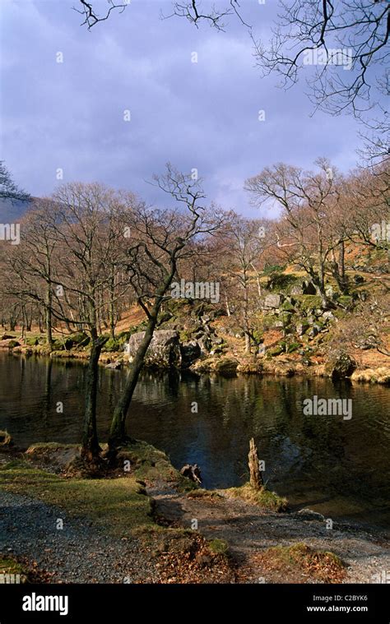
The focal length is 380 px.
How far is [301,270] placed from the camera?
196 feet

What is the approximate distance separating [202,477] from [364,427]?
34.3 feet

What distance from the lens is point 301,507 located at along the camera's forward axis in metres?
12.7

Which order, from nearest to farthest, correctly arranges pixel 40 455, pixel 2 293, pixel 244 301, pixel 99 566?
1. pixel 99 566
2. pixel 2 293
3. pixel 40 455
4. pixel 244 301

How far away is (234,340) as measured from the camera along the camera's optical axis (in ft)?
153

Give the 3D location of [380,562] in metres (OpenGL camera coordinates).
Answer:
(3.99, -5.40, -8.18)

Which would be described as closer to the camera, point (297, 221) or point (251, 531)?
point (251, 531)

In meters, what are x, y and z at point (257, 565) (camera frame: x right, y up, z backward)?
(1.23, -5.02, -7.54)

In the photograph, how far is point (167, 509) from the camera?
1086 cm

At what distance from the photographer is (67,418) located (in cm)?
2305

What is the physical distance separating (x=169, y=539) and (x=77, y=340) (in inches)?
1995

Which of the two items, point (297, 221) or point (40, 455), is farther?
point (297, 221)

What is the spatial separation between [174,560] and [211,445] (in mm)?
11634

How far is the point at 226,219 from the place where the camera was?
719 inches

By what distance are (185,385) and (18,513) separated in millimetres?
25276

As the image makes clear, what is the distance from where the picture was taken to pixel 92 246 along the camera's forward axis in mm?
28875

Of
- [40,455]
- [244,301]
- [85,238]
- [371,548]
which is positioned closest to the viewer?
[371,548]

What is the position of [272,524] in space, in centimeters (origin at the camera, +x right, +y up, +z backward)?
(211, -579, -1034)

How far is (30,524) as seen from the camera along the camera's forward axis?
8.10 m

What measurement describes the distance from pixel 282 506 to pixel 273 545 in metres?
3.61

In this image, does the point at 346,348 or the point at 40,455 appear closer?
the point at 40,455

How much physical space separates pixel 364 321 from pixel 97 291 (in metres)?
17.6

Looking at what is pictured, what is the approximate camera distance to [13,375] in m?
37.2
